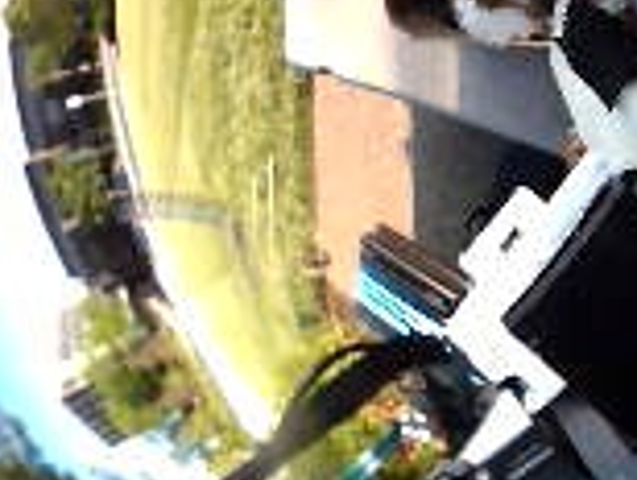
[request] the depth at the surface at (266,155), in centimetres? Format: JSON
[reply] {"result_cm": 215.7}
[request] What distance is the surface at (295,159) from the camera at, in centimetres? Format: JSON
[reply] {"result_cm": 186.3}
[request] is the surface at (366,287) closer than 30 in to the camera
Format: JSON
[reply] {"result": true}
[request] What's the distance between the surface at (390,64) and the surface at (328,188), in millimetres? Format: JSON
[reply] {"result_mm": 1304}
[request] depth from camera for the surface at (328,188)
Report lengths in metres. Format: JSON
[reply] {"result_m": 1.764}
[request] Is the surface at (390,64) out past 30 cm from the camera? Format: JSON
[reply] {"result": true}
